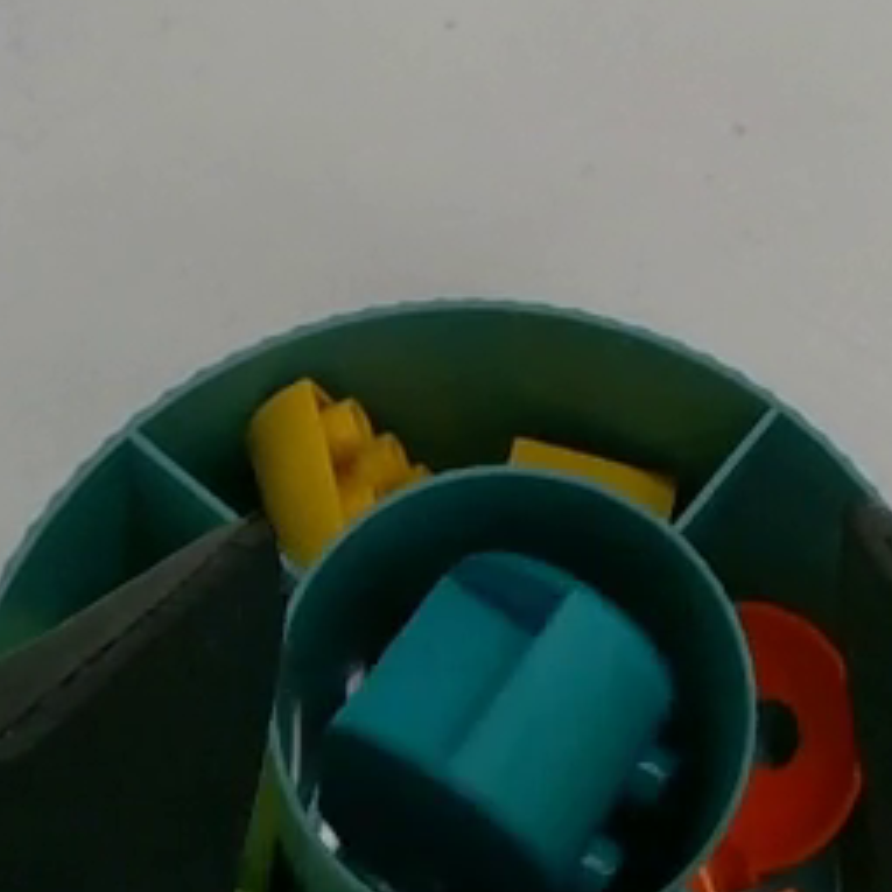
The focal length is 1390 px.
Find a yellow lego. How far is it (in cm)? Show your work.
Position in the image: (327, 463)
Edge pixels: (265, 499), (367, 420)
Apparent span = √((367 - 265)² + (499 - 420)²) = 129 px
Actual span ≈ 2.0 cm
Distance = focal length × actual span / apparent span = 1390 × 2.0 / 129 = 21.6 cm
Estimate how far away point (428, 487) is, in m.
0.184
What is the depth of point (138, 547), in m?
0.218
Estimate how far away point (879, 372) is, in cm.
35.2
